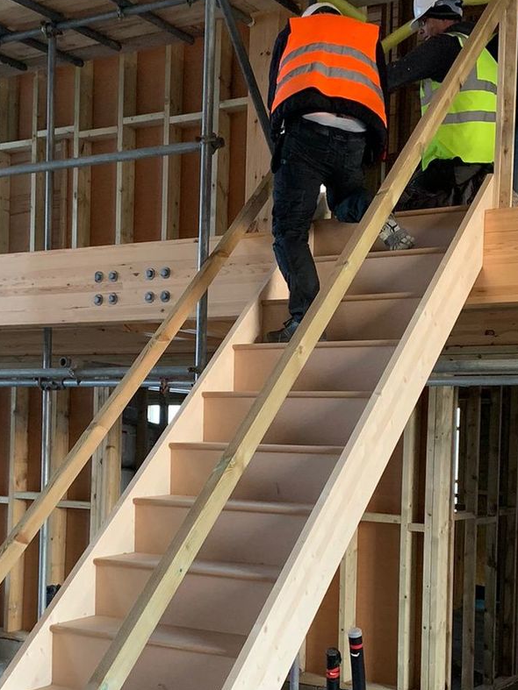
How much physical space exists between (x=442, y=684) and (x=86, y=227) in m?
4.66

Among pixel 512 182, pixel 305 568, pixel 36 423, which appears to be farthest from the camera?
pixel 36 423

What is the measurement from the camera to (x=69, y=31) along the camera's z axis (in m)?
8.09

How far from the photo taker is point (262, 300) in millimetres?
5301

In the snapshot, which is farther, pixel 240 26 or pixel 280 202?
pixel 240 26

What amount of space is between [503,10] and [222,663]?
3412 millimetres

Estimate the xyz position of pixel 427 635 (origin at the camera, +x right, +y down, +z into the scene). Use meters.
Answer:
(1.21, 2.09, 7.30)

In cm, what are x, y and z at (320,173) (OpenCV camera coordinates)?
(30, -84, 526)

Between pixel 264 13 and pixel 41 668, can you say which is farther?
pixel 264 13

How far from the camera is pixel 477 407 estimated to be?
814 cm

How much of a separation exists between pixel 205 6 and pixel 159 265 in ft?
5.09

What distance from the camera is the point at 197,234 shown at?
833 cm

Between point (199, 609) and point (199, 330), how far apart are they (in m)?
2.07

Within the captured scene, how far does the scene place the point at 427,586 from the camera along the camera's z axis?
7.31 meters

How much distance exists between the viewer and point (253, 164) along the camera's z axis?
23.9 ft

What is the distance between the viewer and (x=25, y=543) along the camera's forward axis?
3991 mm

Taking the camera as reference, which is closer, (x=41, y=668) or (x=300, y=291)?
(x=41, y=668)

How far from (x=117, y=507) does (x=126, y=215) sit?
4685 mm

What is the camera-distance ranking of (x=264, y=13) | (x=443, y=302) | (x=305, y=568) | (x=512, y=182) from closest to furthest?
(x=305, y=568) → (x=443, y=302) → (x=512, y=182) → (x=264, y=13)

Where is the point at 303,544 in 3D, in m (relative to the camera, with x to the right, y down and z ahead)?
(0.15, 0.68, 3.49)

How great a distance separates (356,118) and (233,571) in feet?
8.03

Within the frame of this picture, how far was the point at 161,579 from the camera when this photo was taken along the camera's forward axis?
295cm

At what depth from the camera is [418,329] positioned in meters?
4.30
